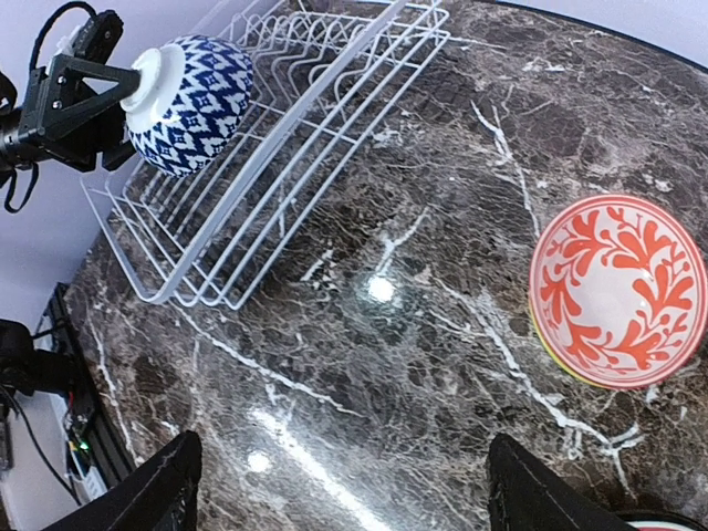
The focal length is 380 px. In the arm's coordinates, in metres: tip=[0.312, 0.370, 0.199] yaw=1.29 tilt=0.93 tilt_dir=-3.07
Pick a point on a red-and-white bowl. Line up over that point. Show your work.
Red-and-white bowl: at (618, 290)
Going straight down, the gripper lands at: (452, 430)
Error right in the picture ≈ 0.128 m
Error up in the picture ≈ 0.076 m
Picture right, in the arm's axes = (cos(yaw), sin(yaw)) = (cos(1.29), sin(1.29)) = (0.277, 0.961)
Picture up, in the arm's axes = (-sin(yaw), cos(yaw)) = (-0.961, 0.277)
Move = error right · picture right + error up · picture up = 0.128 · (0.277, 0.961) + 0.076 · (-0.961, 0.277) = (-0.038, 0.144) m
New position = tip + move = (0.312, 0.370) + (-0.038, 0.144) = (0.274, 0.514) m
Length of the move = √((-0.038)² + 0.144²) = 0.149 m
Lined up already (within 0.02 m)? 0.149 ≥ 0.02, so no
